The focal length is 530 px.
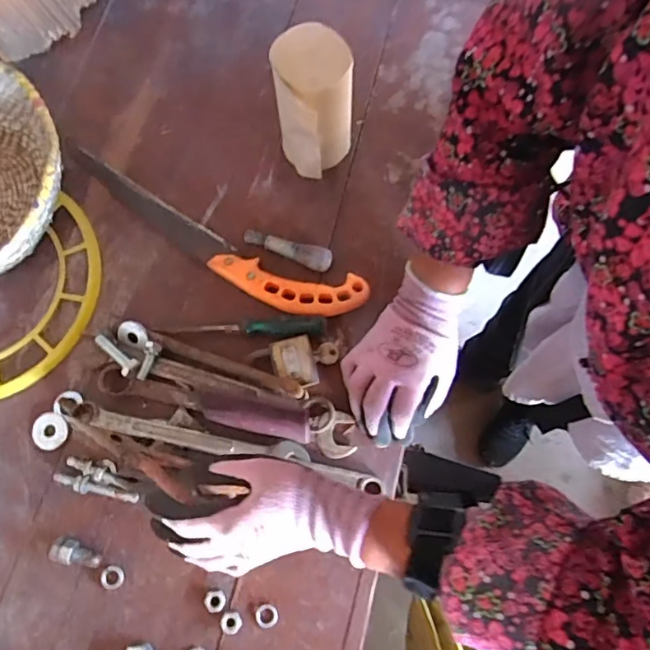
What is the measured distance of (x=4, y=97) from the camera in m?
0.547

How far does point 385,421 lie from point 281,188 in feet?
0.907

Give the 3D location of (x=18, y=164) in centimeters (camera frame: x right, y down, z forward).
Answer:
(-33.1, -17.3, 57.0)

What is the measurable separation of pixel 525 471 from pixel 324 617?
2.771 ft

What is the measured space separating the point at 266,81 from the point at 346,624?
57.5cm

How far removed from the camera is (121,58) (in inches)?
24.46

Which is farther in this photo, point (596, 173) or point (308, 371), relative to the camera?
point (308, 371)

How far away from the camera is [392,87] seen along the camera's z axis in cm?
60.5

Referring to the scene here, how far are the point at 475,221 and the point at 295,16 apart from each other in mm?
400

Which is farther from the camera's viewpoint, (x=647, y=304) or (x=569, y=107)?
(x=569, y=107)

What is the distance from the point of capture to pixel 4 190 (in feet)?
1.854

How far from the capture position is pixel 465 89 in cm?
34.6

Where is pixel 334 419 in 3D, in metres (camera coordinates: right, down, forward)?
(0.009, 0.088, 0.492)

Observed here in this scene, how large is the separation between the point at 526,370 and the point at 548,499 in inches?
9.79

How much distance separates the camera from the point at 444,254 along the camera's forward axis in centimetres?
42.9

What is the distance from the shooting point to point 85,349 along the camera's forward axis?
52.4cm

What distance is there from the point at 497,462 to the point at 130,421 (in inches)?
36.40

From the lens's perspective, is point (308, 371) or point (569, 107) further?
point (308, 371)

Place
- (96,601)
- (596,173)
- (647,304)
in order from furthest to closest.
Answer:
(96,601)
(596,173)
(647,304)

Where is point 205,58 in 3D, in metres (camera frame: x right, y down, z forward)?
(-0.141, -0.313, 0.620)

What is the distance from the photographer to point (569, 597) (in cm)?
29.1

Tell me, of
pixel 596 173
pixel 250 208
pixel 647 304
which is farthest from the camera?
pixel 250 208

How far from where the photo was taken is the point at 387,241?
54.9cm
